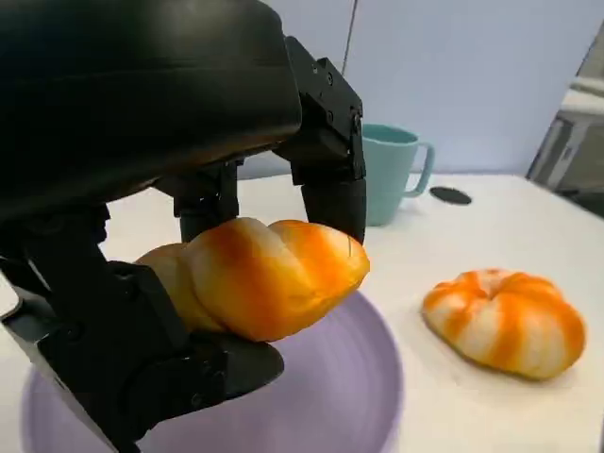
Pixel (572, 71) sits 20.0 inches from the camera.
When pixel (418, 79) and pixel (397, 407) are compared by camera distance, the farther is pixel (418, 79).
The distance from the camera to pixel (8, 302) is 10.1 inches.
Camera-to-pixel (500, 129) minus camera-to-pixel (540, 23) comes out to 3.3 inches.
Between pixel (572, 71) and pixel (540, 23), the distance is 3.8 inches.
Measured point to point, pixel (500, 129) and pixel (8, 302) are 23.8 inches apart.
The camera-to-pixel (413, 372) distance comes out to 9.6 inches.
